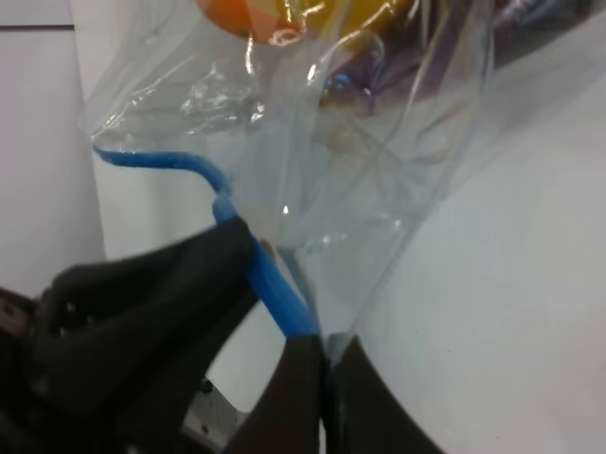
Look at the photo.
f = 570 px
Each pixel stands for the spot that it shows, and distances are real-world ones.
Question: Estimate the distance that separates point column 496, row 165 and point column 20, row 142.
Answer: Roughly 66.2 centimeters in a straight line.

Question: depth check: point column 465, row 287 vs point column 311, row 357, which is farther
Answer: Point column 465, row 287 is the farther one.

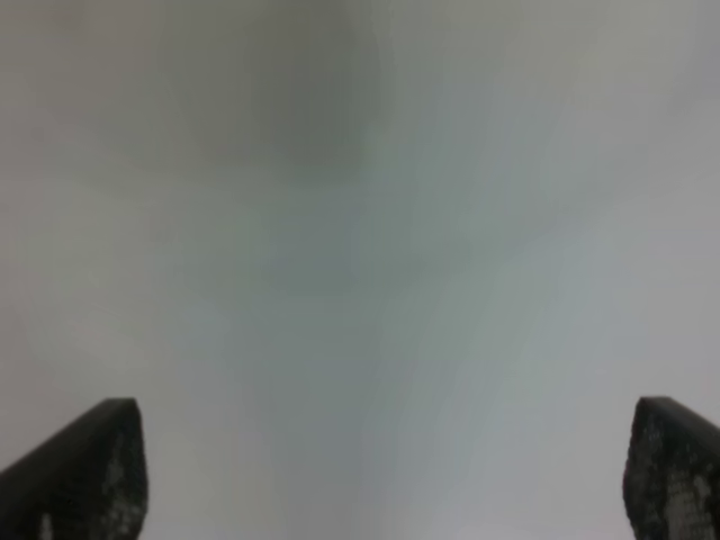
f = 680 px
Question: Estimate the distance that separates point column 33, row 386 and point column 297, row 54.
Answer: Roughly 16.5 centimeters in a straight line.

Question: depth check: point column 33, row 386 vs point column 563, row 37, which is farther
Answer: Point column 33, row 386 is the farther one.

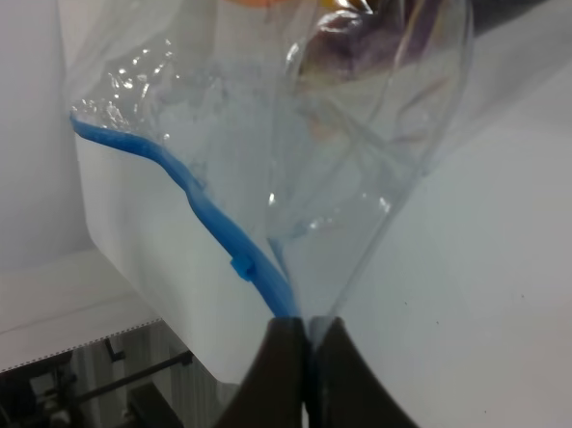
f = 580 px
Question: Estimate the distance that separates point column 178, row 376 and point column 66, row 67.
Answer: Roughly 201.1 centimeters in a straight line.

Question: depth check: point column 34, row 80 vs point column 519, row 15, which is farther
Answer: Point column 34, row 80 is the farther one.

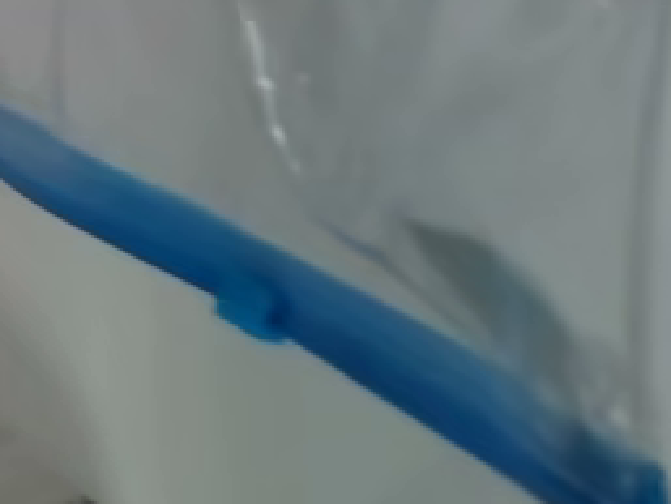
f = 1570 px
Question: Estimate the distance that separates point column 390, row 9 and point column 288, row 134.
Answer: Roughly 6.1 centimeters in a straight line.

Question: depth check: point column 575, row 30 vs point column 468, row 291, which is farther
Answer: Point column 468, row 291 is the farther one.

